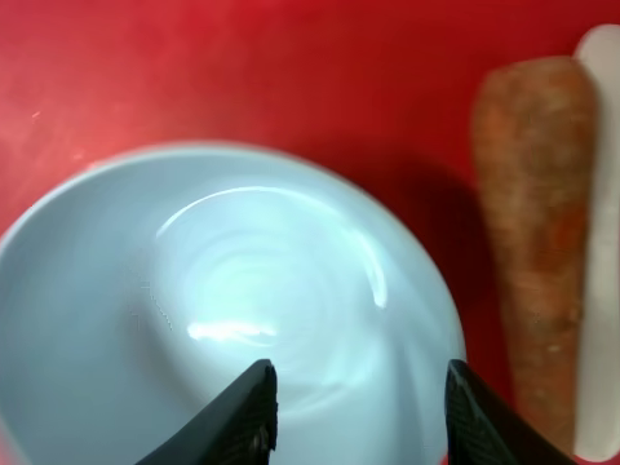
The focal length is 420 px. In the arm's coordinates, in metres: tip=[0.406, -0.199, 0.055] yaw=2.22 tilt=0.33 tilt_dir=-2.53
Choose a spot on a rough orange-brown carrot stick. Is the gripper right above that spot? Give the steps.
Rough orange-brown carrot stick: at (536, 107)
Spot straight below the gripper: (358, 323)
Offset right in the image ~ 0.045 m
Offset up in the image ~ 0.065 m
Image right, in the arm's axes = (cos(yaw), sin(yaw)) = (cos(2.22), sin(2.22)) = (-0.605, 0.797)
Image up, in the arm's axes = (-sin(yaw), cos(yaw)) = (-0.797, -0.605)
Move = offset right * image right + offset up * image up = 0.045 * (-0.605, 0.797) + 0.065 * (-0.797, -0.605) = (-0.079, -0.003) m
Goal = tip + move = (0.406, -0.199) + (-0.079, -0.003) = (0.327, -0.202) m
Length of the move = sqrt((-0.079)**2 + (-0.003)**2) = 0.079 m
Lined up (within 0.02 m)? 0.079 >= 0.02, so no
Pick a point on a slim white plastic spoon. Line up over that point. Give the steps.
Slim white plastic spoon: at (616, 57)
Spot straight below the gripper: (358, 323)
Offset right in the image ~ 0.084 m
Offset up in the image ~ 0.087 m
Image right, in the arm's axes = (cos(yaw), sin(yaw)) = (cos(2.22), sin(2.22)) = (-0.605, 0.797)
Image up, in the arm's axes = (-sin(yaw), cos(yaw)) = (-0.797, -0.605)
Move = offset right * image right + offset up * image up = 0.084 * (-0.605, 0.797) + 0.087 * (-0.797, -0.605) = (-0.120, 0.014) m
Goal = tip + move = (0.406, -0.199) + (-0.120, 0.014) = (0.286, -0.185) m
Length of the move = sqrt((-0.120)**2 + 0.014**2) = 0.121 m
Lined up before the move (within 0.02 m)? 0.121 >= 0.02, so no
